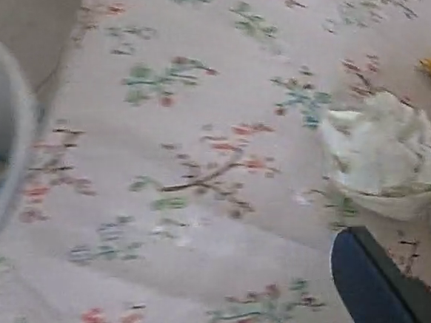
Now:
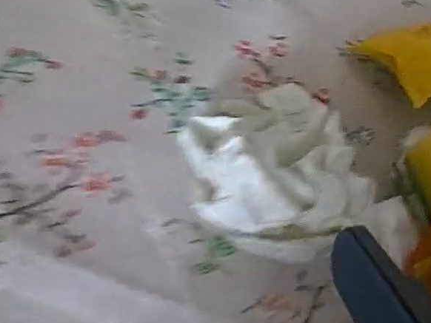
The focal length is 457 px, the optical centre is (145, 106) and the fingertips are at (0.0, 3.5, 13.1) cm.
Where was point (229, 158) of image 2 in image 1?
[359, 138]
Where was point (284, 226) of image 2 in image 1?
[399, 187]
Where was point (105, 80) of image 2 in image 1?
[251, 85]
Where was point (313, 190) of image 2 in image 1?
[420, 159]
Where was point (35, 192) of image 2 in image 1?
[208, 169]
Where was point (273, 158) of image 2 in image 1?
[394, 135]
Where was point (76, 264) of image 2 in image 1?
[244, 224]
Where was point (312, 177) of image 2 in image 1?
[418, 150]
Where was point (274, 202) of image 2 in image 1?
[394, 167]
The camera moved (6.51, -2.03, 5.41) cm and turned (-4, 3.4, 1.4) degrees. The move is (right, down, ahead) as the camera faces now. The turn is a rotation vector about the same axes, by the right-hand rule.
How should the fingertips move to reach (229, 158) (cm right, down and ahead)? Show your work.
Match in image 1: (359, 138)
Lens distortion: too large to triangulate
Depth ≈ 15.5 cm
Right of the camera = (x − centre x) × depth ÷ focal length = (229 − 145) × 15.5 ÷ 457 = 2.8 cm
Down from the camera = (y − centre y) × depth ÷ focal length = (158 − 106) × 15.5 ÷ 457 = 1.8 cm
Offset = (right, down, depth) − fingertips = (2.8, 1.8, 15.5) − (0.0, 3.5, 13.1) = (2.8, -1.7, 2.4) cm
Between the fingers? no
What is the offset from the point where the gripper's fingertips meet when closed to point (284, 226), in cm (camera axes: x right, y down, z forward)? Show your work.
Match in image 1: (399, 187)
Lens distortion: too large to triangulate
Depth ≈ 15.5 cm
Right of the camera ≈ 5.0 cm
Down from the camera ≈ 4.3 cm
Offset = (right, down, depth) − fingertips = (5.0, 4.3, 15.5) − (0.0, 3.5, 13.1) = (5.0, 0.8, 2.4) cm
Between the fingers? no
